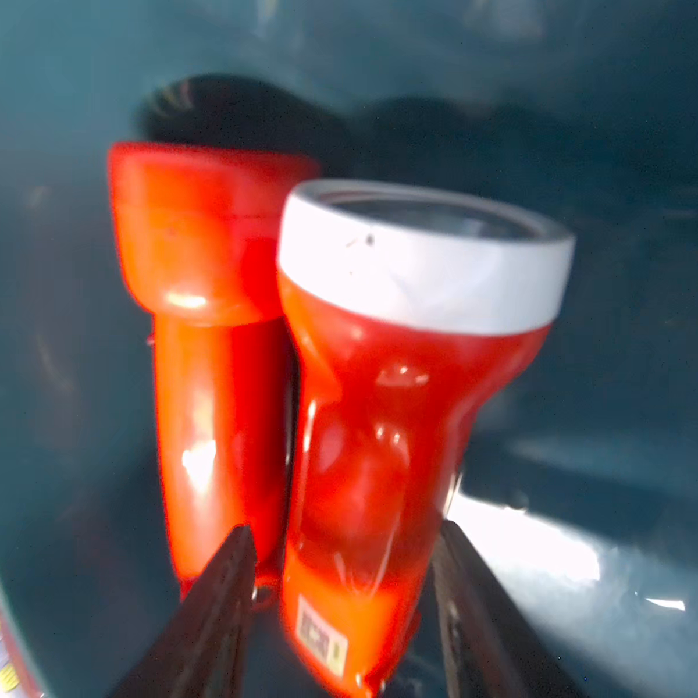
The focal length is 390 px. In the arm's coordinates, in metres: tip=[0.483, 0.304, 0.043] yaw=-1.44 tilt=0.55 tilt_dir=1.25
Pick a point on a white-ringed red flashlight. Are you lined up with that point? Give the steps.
White-ringed red flashlight: at (377, 423)
Spot straight below the gripper: (350, 564)
Error right in the picture ≈ 0.012 m
Error up in the picture ≈ 0.043 m
Picture right, in the arm's axes = (cos(yaw), sin(yaw)) = (cos(-1.44), sin(-1.44)) = (0.130, -0.991)
Picture up, in the arm's axes = (-sin(yaw), cos(yaw)) = (0.991, 0.130)
Move = error right * picture right + error up * picture up = 0.012 * (0.130, -0.991) + 0.043 * (0.991, 0.130) = (0.044, -0.006) m
Goal = tip + move = (0.483, 0.304) + (0.044, -0.006) = (0.527, 0.298) m
Distance to move = sqrt(0.044^2 + (-0.006)^2) = 0.044 m
Lined up (within 0.02 m)? 0.044 >= 0.02, so no
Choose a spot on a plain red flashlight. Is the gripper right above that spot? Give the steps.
Plain red flashlight: at (210, 302)
Spot straight below the gripper: (350, 564)
Error right in the picture ≈ -0.020 m
Error up in the picture ≈ 0.061 m
Picture right, in the arm's axes = (cos(yaw), sin(yaw)) = (cos(-1.44), sin(-1.44)) = (0.130, -0.991)
Picture up, in the arm's axes = (-sin(yaw), cos(yaw)) = (0.991, 0.130)
Move = error right * picture right + error up * picture up = -0.020 * (0.130, -0.991) + 0.061 * (0.991, 0.130) = (0.058, 0.028) m
Goal = tip + move = (0.483, 0.304) + (0.058, 0.028) = (0.541, 0.332) m
Distance to move = sqrt(0.058^2 + 0.028^2) = 0.064 m
Lined up (within 0.02 m)? 0.064 >= 0.02, so no
